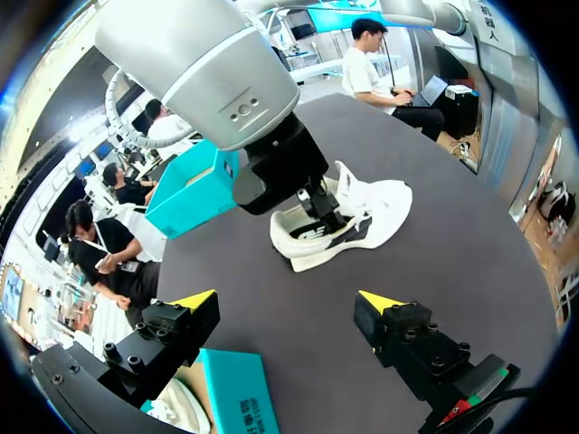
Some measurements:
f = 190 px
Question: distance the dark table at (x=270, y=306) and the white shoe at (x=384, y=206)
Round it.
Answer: 28 centimetres

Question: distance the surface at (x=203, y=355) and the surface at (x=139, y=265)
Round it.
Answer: 112 centimetres

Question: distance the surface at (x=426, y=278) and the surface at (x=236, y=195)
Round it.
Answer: 33 centimetres

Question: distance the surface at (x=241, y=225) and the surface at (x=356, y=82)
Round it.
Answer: 113 centimetres

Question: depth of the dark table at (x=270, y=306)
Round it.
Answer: 34 centimetres

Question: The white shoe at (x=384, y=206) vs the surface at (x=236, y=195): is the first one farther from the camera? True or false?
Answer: true

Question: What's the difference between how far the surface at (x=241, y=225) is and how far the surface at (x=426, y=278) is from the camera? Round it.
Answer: 24 centimetres

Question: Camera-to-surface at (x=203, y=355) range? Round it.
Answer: 17 centimetres

